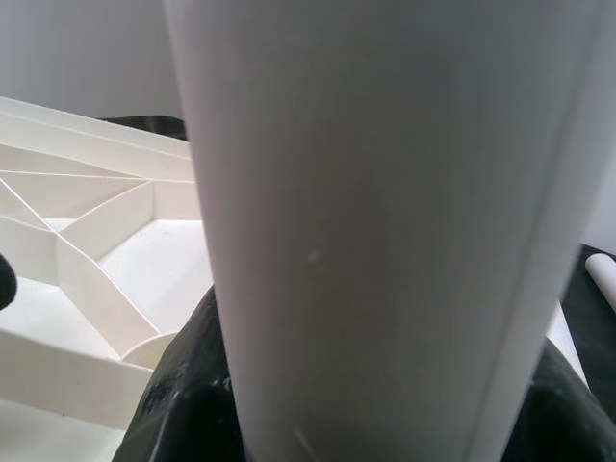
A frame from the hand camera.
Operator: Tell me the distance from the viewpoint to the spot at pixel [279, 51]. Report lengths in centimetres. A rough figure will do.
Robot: 4 centimetres
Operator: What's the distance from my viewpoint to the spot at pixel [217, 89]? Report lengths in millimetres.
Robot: 49 millimetres
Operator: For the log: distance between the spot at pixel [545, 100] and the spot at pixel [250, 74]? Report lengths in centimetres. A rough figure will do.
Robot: 3 centimetres
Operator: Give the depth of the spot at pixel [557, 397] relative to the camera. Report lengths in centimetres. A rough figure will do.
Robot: 6 centimetres
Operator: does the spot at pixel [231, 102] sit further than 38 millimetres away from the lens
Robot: Yes
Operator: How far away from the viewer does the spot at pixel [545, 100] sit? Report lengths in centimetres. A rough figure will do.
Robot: 5 centimetres
